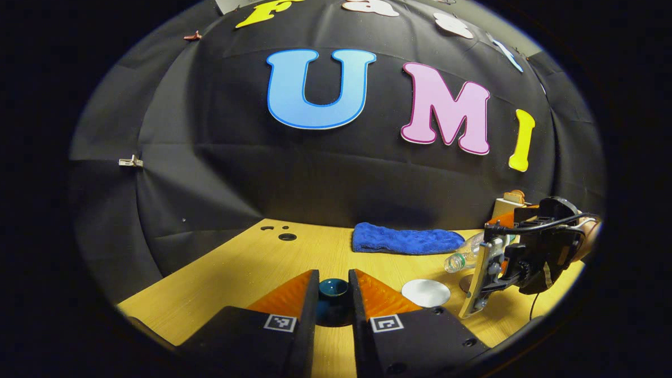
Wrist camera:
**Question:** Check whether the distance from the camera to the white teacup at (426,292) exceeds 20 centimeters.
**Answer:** Yep

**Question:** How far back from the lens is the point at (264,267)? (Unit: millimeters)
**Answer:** Looks like 324 millimeters.

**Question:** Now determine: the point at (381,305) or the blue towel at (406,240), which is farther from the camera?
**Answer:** It's the blue towel at (406,240).

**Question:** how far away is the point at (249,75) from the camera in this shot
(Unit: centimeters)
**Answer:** It's about 41.5 centimeters away.

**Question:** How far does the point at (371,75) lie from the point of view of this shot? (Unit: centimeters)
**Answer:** 42.2 centimeters or so.

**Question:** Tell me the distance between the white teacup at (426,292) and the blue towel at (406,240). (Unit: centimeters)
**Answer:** Approximately 25.2 centimeters.

